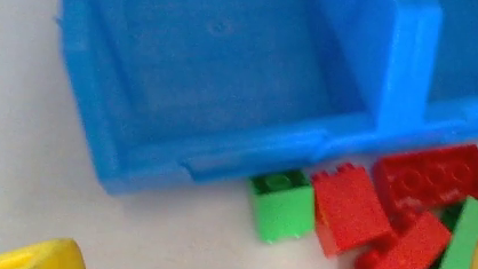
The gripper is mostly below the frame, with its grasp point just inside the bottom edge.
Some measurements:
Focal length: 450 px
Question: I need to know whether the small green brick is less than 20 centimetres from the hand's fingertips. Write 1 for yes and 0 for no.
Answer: 1

